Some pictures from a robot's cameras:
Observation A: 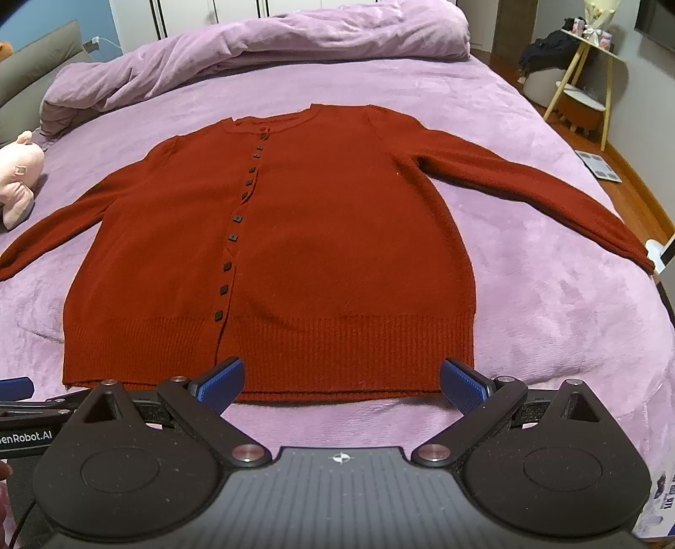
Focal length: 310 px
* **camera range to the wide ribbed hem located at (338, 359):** 10.5 inches
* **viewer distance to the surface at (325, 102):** 22.5 inches
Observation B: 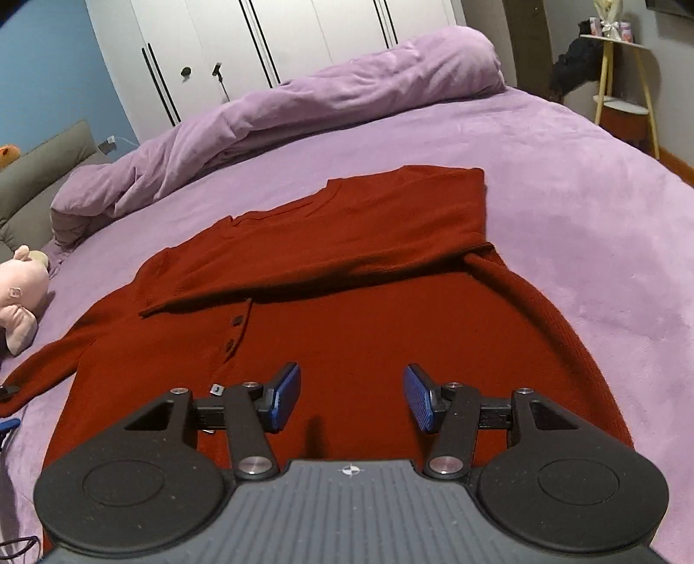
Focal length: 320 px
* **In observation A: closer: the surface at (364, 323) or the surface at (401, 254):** The surface at (364, 323)
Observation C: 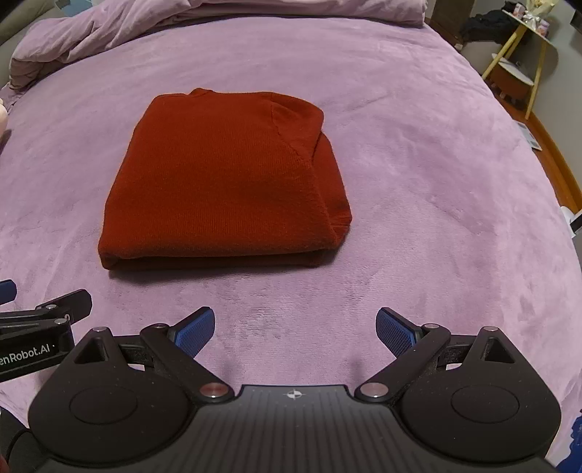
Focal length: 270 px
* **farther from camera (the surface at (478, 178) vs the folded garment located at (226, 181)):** The surface at (478, 178)
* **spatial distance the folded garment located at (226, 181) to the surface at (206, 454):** 8.5 inches
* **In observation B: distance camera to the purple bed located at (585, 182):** 11.4 inches
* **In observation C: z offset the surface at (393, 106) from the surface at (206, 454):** 12.4 inches
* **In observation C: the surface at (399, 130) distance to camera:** 12.9 inches
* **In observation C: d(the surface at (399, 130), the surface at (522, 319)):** 11.2 inches
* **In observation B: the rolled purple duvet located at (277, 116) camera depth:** 28.3 inches
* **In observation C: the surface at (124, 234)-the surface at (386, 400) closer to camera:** The surface at (386, 400)
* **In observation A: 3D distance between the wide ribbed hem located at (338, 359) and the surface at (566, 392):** 8.2 inches
